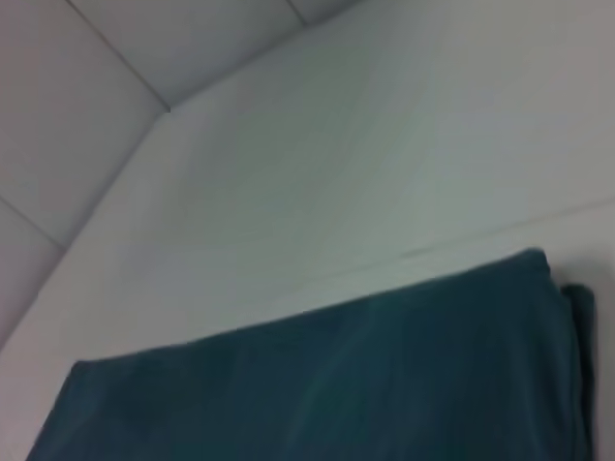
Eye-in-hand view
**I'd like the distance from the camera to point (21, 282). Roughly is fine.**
101 cm

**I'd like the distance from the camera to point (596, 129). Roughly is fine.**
43 cm

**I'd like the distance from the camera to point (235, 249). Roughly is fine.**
66 cm

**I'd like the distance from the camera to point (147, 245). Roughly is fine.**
84 cm

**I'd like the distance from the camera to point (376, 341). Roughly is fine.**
42 cm

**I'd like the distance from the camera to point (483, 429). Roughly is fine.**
32 cm

